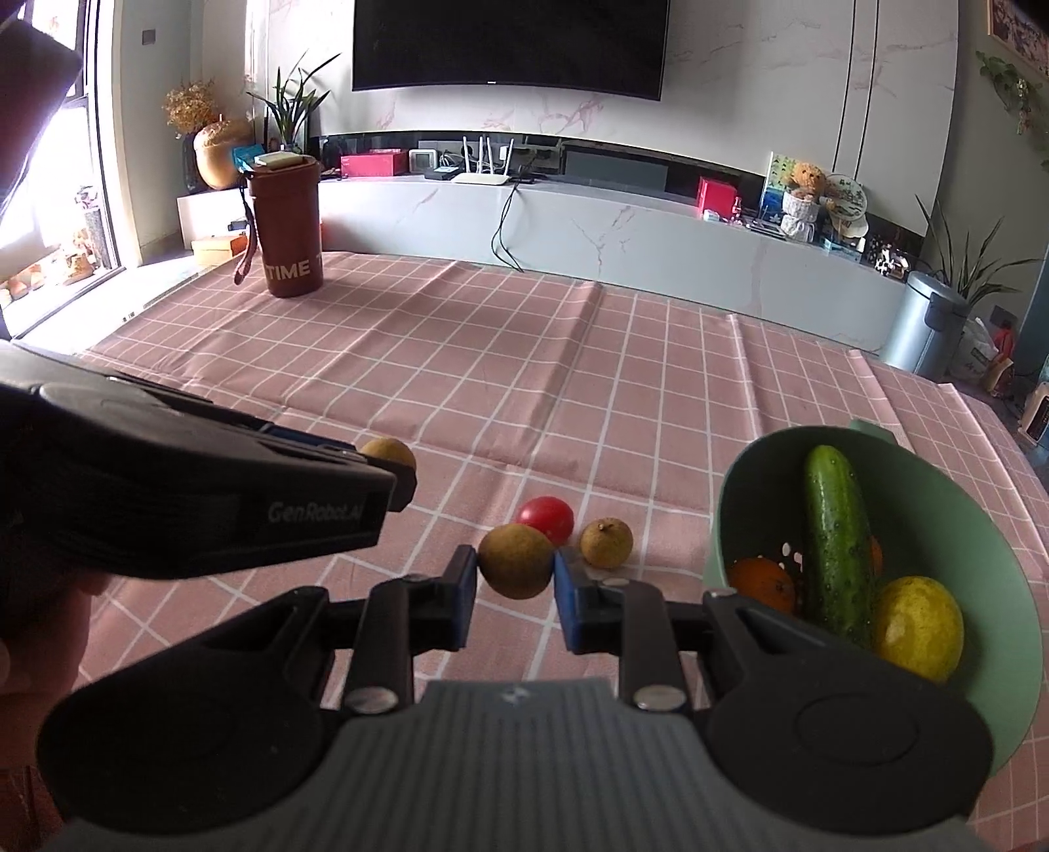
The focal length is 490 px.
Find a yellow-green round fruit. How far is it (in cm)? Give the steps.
Position in the image: (606, 542)
Endpoints: (579, 543), (633, 543)
Size in the image = 633 - 579 = 54 px
True size ≈ 2.7 cm
Distance = focal length × true size / size in the image = 490 × 2.7 / 54 = 24.5 cm
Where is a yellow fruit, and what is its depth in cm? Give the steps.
Position in the image: (515, 554)
Endpoints: (515, 523), (515, 599)
Size in the image = 599 - 523 = 76 px
True size ≈ 2.1 cm
Distance = focal length × true size / size in the image = 490 × 2.1 / 76 = 13.5 cm
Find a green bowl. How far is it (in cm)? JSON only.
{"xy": [930, 527], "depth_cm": 20.2}
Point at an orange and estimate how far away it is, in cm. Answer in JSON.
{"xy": [759, 578], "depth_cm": 20.0}
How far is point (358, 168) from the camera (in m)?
1.733
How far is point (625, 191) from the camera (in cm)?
163.8
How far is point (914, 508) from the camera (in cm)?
20.9
